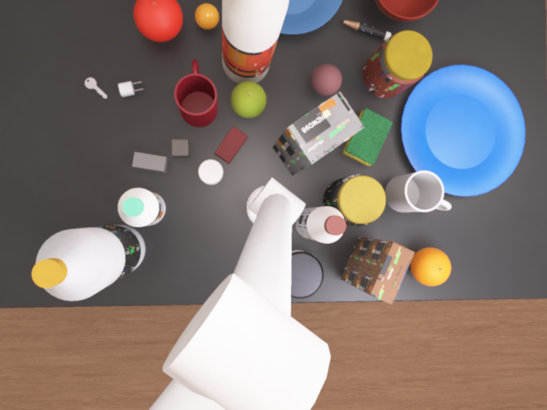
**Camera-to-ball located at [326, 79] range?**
approximately 29 inches

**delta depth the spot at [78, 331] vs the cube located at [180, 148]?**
approximately 31 inches

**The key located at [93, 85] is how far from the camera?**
approximately 29 inches

